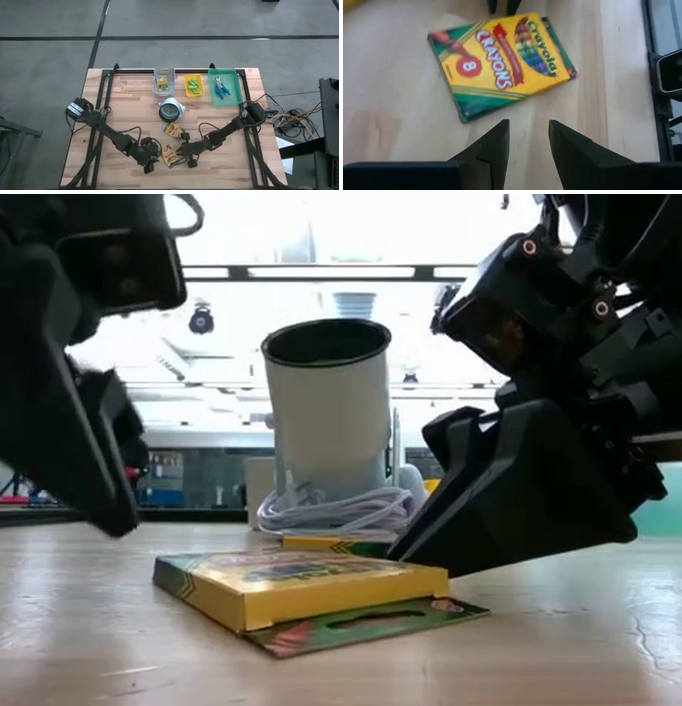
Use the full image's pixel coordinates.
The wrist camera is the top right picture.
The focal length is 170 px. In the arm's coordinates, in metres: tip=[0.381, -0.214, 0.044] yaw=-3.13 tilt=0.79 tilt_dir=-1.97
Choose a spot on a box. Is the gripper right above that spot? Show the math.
Box: pixel (502, 63)
Where the gripper would land: (513, 132)
Error right in the image: about -0.015 m
Error up in the image: about 0.050 m
Image right, in the arm's axes = (cos(yaw), sin(yaw)) = (cos(-3.13), sin(-3.13)) = (-1.000, -0.012)
Image up, in the arm's axes = (-sin(yaw), cos(yaw)) = (0.012, -1.000)
Move = error right * image right + error up * image up = -0.015 * (-1.000, -0.012) + 0.050 * (0.012, -1.000) = (0.016, -0.050) m
New position = tip + move = (0.381, -0.214) + (0.016, -0.050) = (0.397, -0.264) m
Length of the move = sqrt(0.016^2 + (-0.050)^2) = 0.052 m
Lined up (within 0.02 m)? 0.052 >= 0.02, so no
